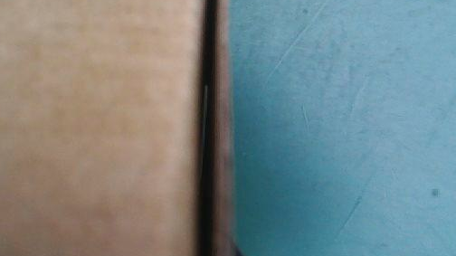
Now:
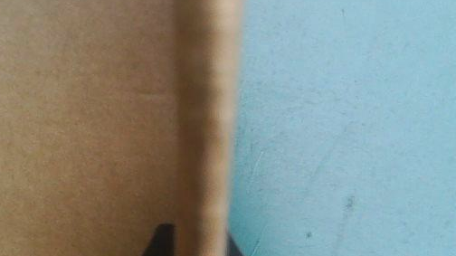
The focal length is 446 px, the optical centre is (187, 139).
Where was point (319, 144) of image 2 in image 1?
[455, 61]
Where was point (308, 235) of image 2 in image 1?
[434, 193]
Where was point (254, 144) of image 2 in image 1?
[354, 65]
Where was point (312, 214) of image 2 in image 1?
[440, 164]
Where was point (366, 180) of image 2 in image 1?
out of view
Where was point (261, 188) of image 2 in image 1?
[364, 128]
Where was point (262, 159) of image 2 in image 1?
[366, 87]
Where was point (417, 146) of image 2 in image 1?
out of view
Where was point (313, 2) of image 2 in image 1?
out of view
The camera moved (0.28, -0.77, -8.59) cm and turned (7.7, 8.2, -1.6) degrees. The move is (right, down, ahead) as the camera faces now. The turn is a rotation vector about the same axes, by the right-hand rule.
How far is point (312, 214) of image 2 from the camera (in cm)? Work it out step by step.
Match in image 1: (440, 164)
Lens distortion: small
Without the rotation = (440, 164) rotated by (-7.7, -8.2, 1.6) degrees = (363, 227)
Disparity in x = 363 - 312 = 51 px
Pixels from centre = 363 - 187 = 176 px
Depth = (focal length × move right - pixels from centre × move ahead) / disparity = (446 × 0.28 - 176 × (-8.59)) / 51 = (124.88 - (-1511.84)) / 51 = 1636.72 / 51 = 32.1 cm
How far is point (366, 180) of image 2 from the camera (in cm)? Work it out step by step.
Match in image 1: out of view, so can't triangulate
Estimated depth ≈ 32.8 cm
